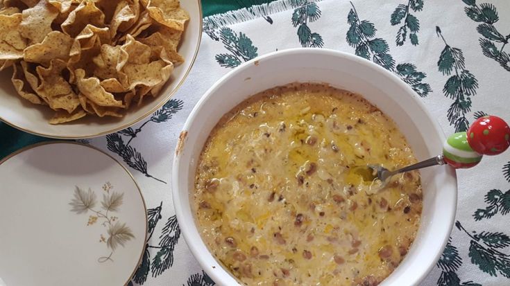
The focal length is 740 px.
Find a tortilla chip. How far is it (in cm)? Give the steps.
Pixel: (56, 87)
Edges: (40, 66), (69, 112)
Apparent size = √((69 - 40)² + (112 - 66)²) = 54 px
Real size ≈ 5.5 cm
Depth = focal length × real size / apparent size = 740 × 5.5 / 54 = 75.4 cm
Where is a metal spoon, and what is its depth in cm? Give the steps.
Pixel: (389, 174)
Edges: (375, 175), (443, 160)
Apparent size = √((443 - 375)² + (175 - 160)²) = 70 px
Real size ≈ 6.8 cm
Depth = focal length × real size / apparent size = 740 × 6.8 / 70 = 71.9 cm
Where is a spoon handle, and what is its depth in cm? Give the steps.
Pixel: (422, 164)
Edges: (393, 172), (443, 159)
Apparent size = √((443 - 393)² + (172 - 159)²) = 52 px
Real size ≈ 4.7 cm
Depth = focal length × real size / apparent size = 740 × 4.7 / 52 = 66.9 cm
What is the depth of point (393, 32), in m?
0.817
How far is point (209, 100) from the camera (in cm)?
70.2
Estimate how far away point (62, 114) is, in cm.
74.2
